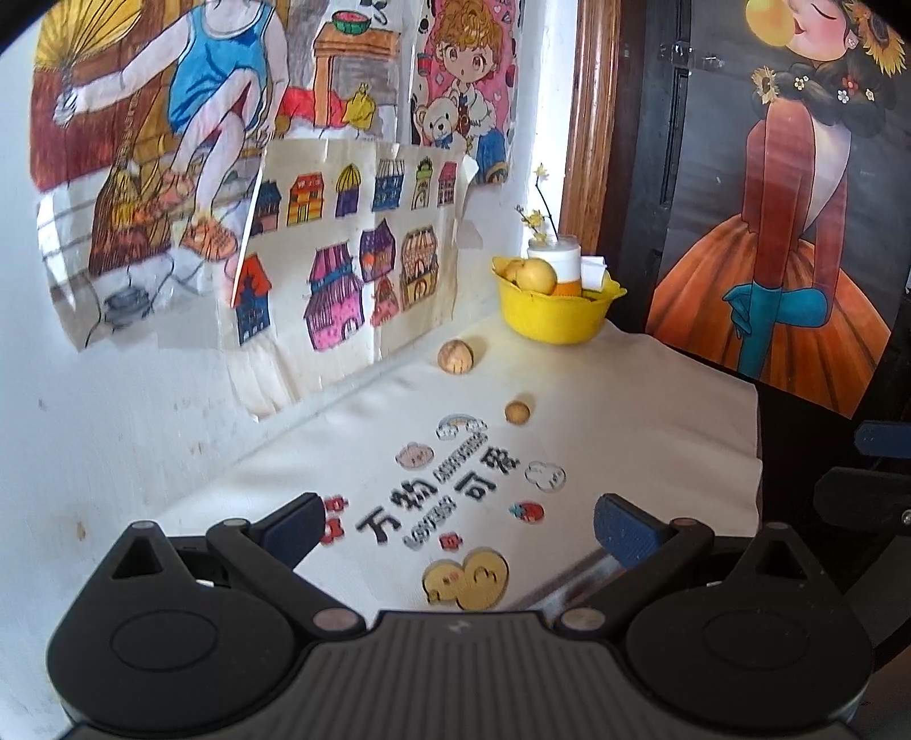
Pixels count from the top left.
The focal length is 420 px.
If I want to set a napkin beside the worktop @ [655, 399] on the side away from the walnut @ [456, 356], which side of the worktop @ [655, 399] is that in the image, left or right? right
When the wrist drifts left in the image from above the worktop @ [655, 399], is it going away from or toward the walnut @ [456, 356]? toward
